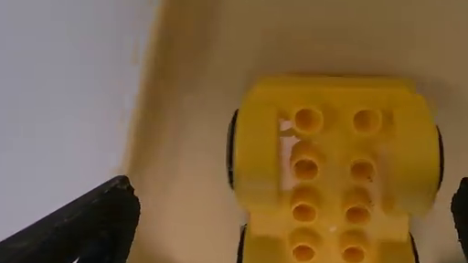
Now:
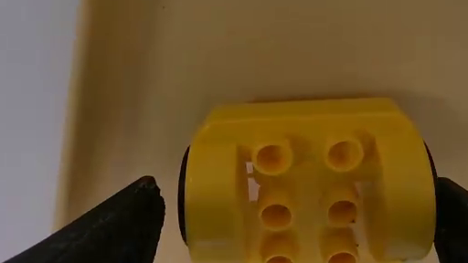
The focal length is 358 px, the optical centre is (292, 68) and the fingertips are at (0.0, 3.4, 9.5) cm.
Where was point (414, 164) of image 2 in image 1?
[422, 132]
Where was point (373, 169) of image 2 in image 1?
[389, 136]
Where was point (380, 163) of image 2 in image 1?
[396, 132]
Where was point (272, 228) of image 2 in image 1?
[302, 179]
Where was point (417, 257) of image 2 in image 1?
[421, 213]
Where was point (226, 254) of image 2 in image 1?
[262, 199]
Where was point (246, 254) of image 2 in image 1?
[278, 201]
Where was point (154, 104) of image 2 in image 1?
[211, 71]
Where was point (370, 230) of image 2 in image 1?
[383, 189]
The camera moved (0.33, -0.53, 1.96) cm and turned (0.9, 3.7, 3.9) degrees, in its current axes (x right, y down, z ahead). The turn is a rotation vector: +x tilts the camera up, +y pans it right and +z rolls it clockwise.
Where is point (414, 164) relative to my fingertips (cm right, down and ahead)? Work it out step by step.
In image 1: (422, 132)
Lens distortion: small
Without the rotation = (422, 132) rotated by (-0.9, -3.7, -3.9) degrees = (401, 128)
Parallax in y = 128 - 164 = -36 px
Pixels from centre = 128 - 68 = 60 px
Depth = (focal length * move down - pixels from centre * move ahead) / parallax = (358 * (-0.53) - 60 * 1.96) / (-36) = (-189.74 - 117.6) / (-36) = -307.34 / (-36) = 8.5 cm
Right of the camera = (x - centre x) * depth / focal length = (414 - 292) * 8.5 / 358 = 2.9 cm
Down from the camera = (y - centre y) * depth / focal length = (164 - 68) * 8.5 / 358 = 2.3 cm
Offset = (right, down, depth) - fingertips = (2.9, 2.3, 8.5) - (0.0, 3.4, 9.5) = (2.9, -1.1, -1.0) cm
Would closing now pinch that exact spot? maybe
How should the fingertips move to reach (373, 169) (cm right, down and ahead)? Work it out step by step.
In image 1: (389, 136)
Lens distortion: small
Without the rotation = (389, 136) rotated by (-0.9, -3.7, -3.9) degrees = (369, 135)
Parallax in y = 135 - 169 = -34 px
Pixels from centre = 135 - 68 = 67 px
Depth = (focal length * move down - pixels from centre * move ahead) / parallax = (358 * (-0.53) - 67 * 1.96) / (-34) = (-189.74 - 131.32) / (-34) = -321.06 / (-34) = 9.4 cm
Right of the camera = (x - centre x) * depth / focal length = (373 - 292) * 9.4 / 358 = 2.1 cm
Down from the camera = (y - centre y) * depth / focal length = (169 - 68) * 9.4 / 358 = 2.7 cm
Offset = (right, down, depth) - fingertips = (2.1, 2.7, 9.4) - (0.0, 3.4, 9.5) = (2.1, -0.7, -0.1) cm
Would closing now pinch that exact spot? maybe
